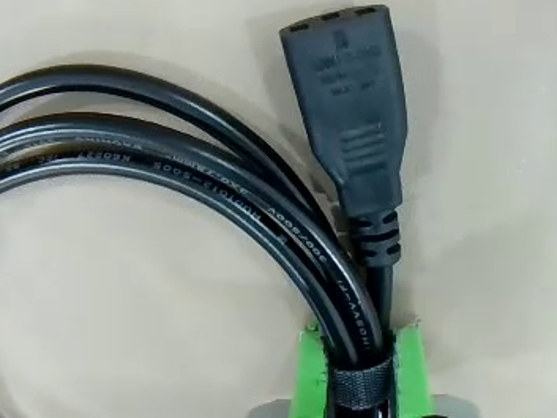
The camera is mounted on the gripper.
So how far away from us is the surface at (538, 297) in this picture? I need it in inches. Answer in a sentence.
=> Its depth is about 5.7 in.
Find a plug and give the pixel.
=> (347, 109)
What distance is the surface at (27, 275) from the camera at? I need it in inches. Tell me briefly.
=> Maybe 6.0 in.
